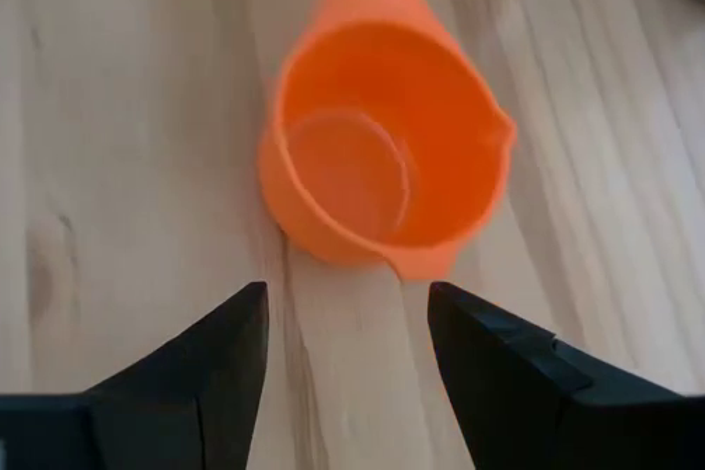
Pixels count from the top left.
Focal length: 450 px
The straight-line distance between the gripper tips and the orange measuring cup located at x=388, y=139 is 0.118 m.
